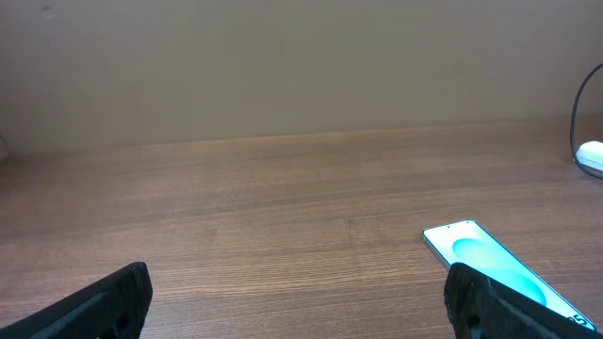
The lateral shift required before the jaws line up with the phone is 17.2cm right.
Looking down the gripper's axis, the fingertips are behind the phone by 19.2cm.
